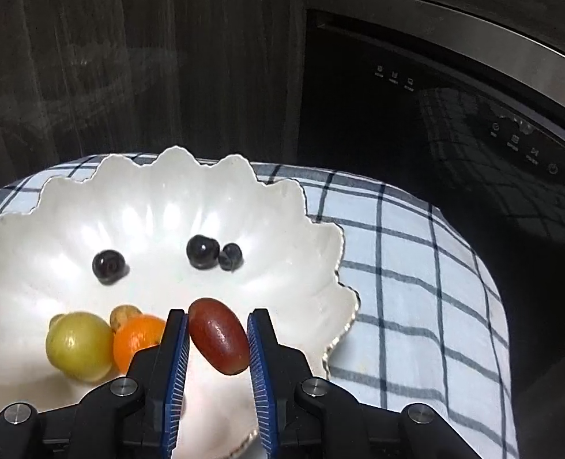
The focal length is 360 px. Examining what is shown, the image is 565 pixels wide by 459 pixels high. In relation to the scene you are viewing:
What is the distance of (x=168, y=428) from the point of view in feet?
0.228

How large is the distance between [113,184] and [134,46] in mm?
275

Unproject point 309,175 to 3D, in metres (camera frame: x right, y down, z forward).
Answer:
(0.033, -0.063, 0.417)

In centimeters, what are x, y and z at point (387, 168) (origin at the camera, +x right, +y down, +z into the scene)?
(16.5, -9.2, 52.9)

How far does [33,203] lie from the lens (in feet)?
1.130

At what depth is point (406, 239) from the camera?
1.125ft

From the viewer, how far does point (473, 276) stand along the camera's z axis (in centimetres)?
30.8

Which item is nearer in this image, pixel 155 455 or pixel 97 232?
pixel 155 455

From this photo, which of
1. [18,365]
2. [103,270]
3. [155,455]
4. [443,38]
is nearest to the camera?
[155,455]

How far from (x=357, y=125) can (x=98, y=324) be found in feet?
1.573

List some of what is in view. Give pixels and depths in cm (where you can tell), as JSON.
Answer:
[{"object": "red oval fruit", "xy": [218, 337], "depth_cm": 11.2}, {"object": "small brownish fruit", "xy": [124, 317]}, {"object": "green-yellow fruit", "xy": [78, 347], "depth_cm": 18.4}]

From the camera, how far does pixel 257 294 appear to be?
282 mm

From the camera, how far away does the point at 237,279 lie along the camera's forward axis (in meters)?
0.293

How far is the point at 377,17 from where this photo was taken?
1.375 feet

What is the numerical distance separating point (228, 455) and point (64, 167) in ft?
1.392

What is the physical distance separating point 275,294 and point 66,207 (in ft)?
0.673

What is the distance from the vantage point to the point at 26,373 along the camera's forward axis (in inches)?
7.32

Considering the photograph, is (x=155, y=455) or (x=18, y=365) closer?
(x=155, y=455)
